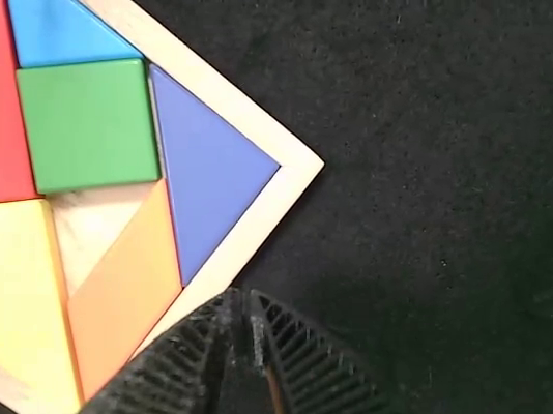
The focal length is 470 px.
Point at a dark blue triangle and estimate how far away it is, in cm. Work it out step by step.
Location: (204, 175)
Opposite edges: (166, 176), (274, 160)
Span in pixels = √((274 − 166)² + (176 − 160)²) = 109 px
Physical span ≈ 3.4 cm
Distance from the camera = focal length × physical span ÷ span in pixels = 470 × 3.4 ÷ 109 = 14.7 cm
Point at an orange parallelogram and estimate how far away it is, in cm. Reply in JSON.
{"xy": [125, 296], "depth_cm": 15.0}
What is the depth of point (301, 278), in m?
0.16
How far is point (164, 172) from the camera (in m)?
0.15
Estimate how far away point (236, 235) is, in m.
0.15
